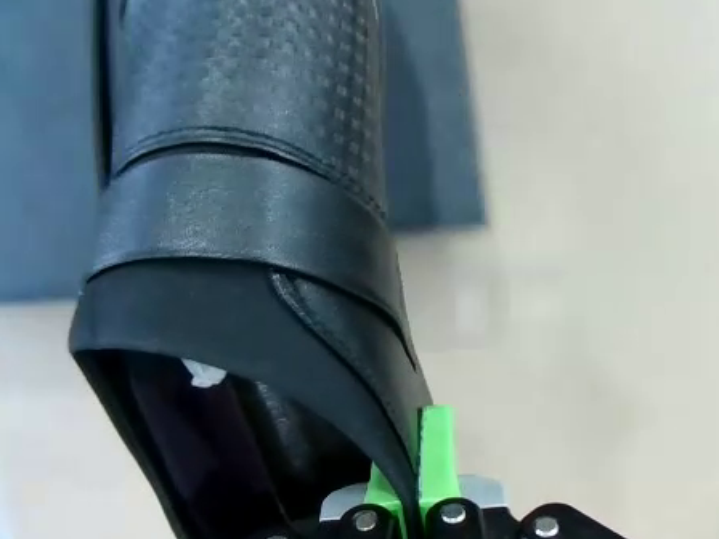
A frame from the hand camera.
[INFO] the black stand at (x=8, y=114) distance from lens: 34.3 centimetres
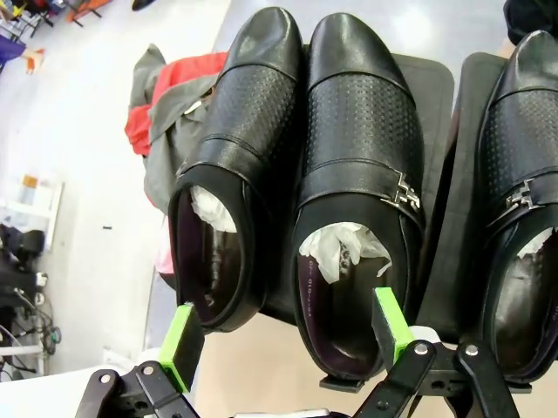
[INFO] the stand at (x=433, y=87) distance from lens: 22.1 centimetres
